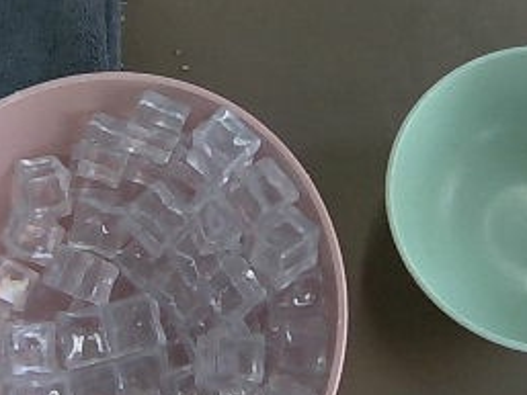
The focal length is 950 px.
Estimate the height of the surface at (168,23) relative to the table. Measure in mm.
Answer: Its height is 0 mm.
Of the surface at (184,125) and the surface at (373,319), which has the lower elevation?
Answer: The surface at (373,319) is lower.
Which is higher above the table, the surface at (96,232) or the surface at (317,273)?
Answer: The surface at (317,273) is higher.
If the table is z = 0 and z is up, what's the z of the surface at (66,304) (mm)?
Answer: It's 40 mm up.
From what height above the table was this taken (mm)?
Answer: It's 450 mm up.
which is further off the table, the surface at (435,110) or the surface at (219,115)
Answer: The surface at (219,115) is higher.
